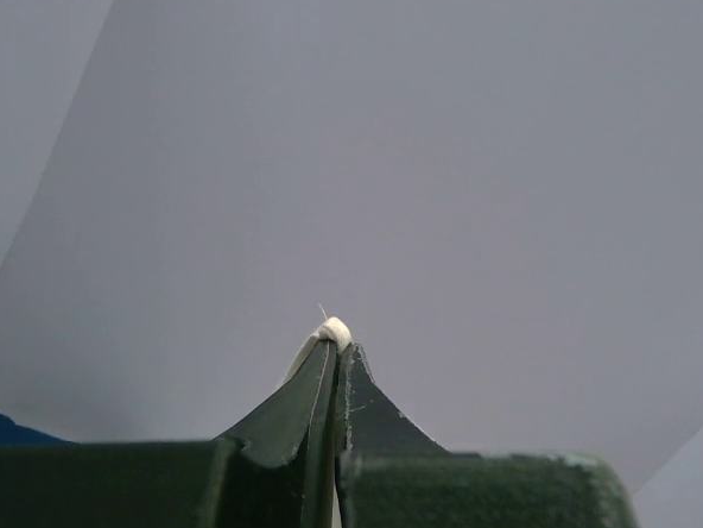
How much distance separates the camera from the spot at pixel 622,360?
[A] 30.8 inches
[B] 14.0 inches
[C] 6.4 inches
A
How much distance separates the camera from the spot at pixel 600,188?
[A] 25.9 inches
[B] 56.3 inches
A
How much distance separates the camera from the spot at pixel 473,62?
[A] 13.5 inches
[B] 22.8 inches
B
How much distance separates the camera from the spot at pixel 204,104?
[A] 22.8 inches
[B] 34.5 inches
A
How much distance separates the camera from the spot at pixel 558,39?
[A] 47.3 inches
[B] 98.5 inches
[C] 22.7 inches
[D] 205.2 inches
C
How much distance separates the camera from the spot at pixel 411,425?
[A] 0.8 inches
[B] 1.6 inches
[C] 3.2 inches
C
